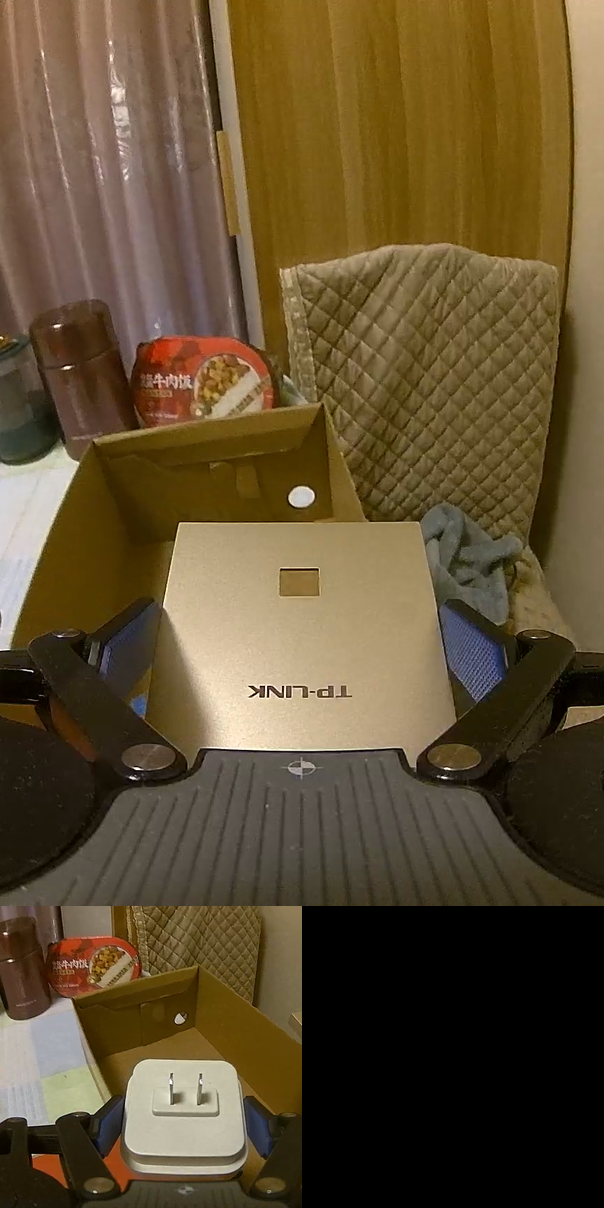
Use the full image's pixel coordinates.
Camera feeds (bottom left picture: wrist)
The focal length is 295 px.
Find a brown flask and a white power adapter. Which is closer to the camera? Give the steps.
Brown flask: at (18, 970), depth ~ 49.3 cm
White power adapter: at (184, 1119), depth ~ 12.5 cm
Depths: 12.5 < 49.3
Answer: white power adapter
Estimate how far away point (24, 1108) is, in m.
0.386
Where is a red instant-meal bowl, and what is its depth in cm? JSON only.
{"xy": [93, 966], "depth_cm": 58.8}
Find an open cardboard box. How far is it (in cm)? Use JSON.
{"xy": [232, 1017], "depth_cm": 43.4}
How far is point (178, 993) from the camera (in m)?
0.481
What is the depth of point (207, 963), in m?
0.815
